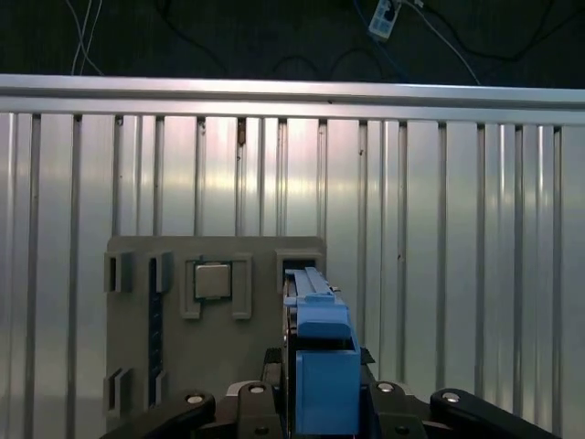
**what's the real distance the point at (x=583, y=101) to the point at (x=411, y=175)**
19.0 cm.

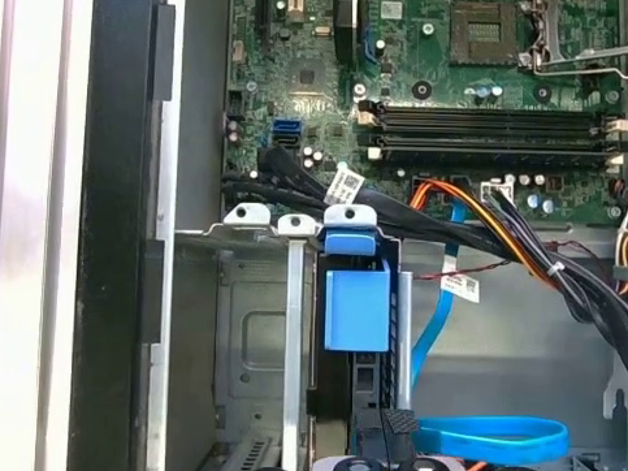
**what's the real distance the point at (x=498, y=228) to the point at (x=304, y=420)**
14.2 cm.

